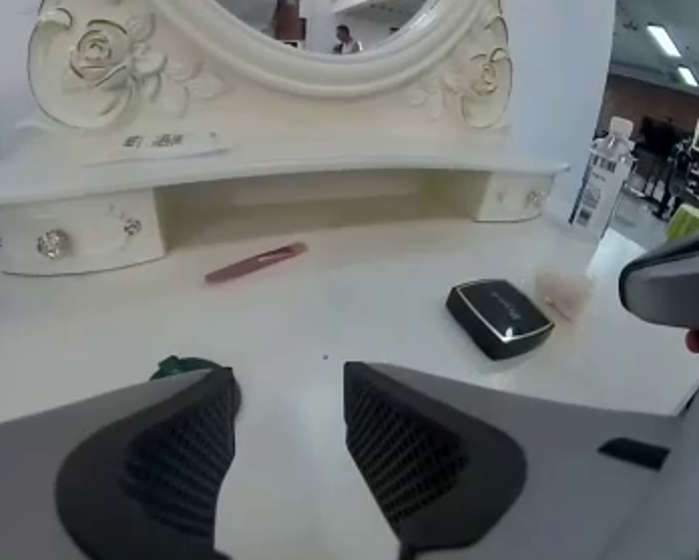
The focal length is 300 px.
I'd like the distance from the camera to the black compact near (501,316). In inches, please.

~9.0 in

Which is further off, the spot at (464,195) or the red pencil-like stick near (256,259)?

the spot at (464,195)

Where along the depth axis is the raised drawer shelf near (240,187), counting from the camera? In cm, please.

~33.9 cm

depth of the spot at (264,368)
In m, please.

~0.184 m

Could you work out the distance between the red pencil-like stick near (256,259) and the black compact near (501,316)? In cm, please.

~20.3 cm

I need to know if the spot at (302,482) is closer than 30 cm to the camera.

yes

